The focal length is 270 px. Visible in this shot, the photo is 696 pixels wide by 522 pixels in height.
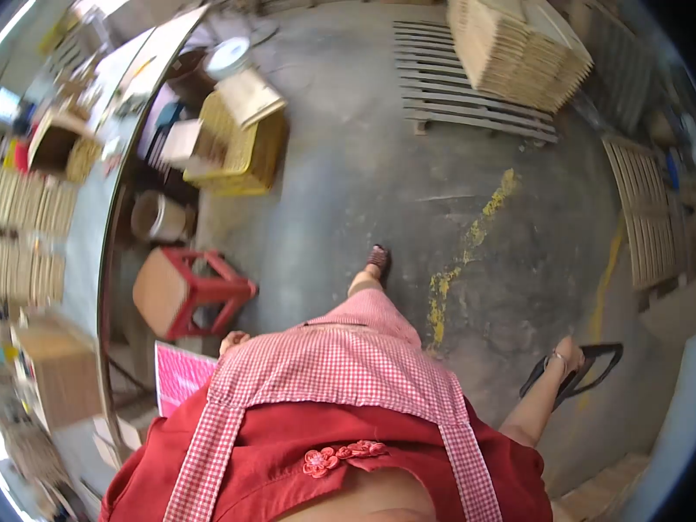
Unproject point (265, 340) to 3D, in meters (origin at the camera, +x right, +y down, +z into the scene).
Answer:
(-0.085, 0.083, 0.261)

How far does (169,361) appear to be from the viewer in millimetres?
904

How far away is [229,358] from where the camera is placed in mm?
225

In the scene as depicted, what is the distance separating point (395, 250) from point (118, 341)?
5.405ft

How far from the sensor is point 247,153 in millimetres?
1110

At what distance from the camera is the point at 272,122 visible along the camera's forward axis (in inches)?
52.11

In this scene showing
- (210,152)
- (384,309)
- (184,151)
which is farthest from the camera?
(210,152)

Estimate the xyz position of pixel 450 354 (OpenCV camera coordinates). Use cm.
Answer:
(51.8, 46.1, 121.5)

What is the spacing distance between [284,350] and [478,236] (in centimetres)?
128.0

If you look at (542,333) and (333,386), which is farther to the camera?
(542,333)

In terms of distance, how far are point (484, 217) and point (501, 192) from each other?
0.191 m

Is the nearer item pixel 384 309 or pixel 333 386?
pixel 333 386

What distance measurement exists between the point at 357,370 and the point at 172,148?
1.169 m

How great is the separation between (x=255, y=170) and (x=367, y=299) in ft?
3.251

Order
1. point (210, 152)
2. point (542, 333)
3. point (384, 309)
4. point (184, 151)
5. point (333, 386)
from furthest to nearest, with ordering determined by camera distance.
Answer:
point (542, 333) > point (210, 152) > point (184, 151) > point (384, 309) > point (333, 386)

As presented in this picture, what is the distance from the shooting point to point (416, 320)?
125.0cm

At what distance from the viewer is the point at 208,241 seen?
4.482 feet

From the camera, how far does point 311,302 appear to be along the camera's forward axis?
134.5 cm

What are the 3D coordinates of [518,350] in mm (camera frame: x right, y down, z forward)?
(947, 483, 1203)

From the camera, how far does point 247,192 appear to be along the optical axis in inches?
51.80

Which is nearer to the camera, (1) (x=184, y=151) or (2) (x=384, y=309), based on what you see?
(2) (x=384, y=309)

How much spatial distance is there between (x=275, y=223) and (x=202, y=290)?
561 mm

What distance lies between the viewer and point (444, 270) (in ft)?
4.154
